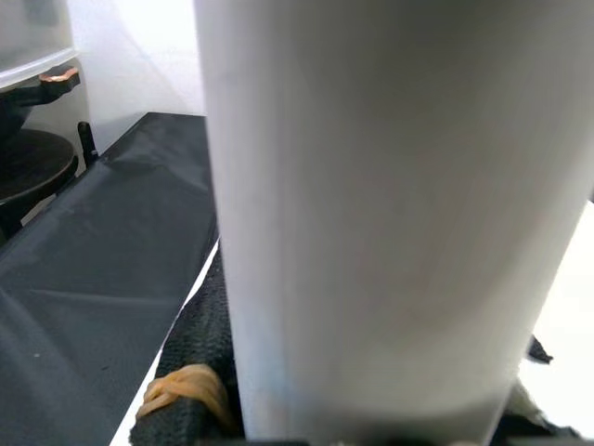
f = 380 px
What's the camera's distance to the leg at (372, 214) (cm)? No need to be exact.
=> 5 centimetres
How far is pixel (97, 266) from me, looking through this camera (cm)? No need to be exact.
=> 34 centimetres
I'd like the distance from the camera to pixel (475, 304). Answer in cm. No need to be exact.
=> 5 centimetres
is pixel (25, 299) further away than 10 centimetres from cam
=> yes
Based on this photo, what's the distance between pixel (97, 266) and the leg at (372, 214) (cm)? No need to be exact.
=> 35 centimetres
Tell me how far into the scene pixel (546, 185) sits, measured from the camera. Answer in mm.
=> 46 millimetres
